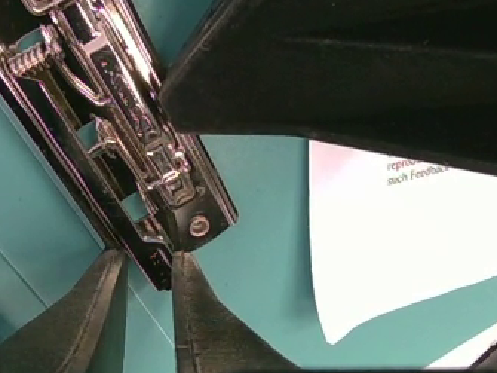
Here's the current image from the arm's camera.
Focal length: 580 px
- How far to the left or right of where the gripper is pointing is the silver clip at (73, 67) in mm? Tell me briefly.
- Around 16 millimeters left.
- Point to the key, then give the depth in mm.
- There isn't a key in this view.
